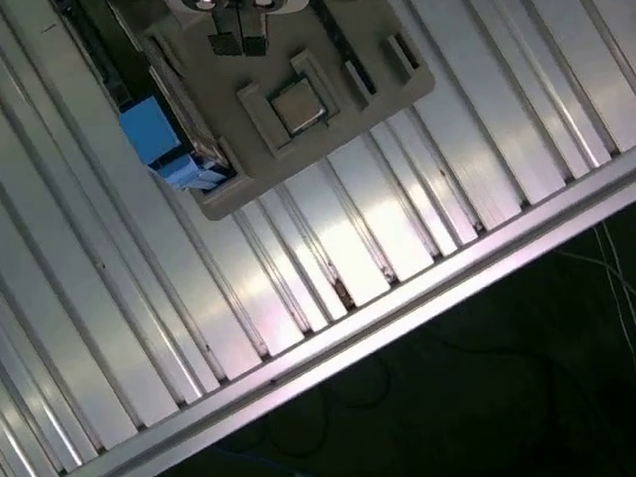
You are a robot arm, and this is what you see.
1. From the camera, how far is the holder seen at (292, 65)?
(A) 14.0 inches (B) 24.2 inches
(A)
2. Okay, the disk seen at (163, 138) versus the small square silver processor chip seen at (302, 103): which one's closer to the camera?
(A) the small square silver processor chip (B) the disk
(B)
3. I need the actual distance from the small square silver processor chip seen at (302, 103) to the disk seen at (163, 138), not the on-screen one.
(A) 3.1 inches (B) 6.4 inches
(B)
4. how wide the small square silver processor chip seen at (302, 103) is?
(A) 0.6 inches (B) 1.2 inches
(B)
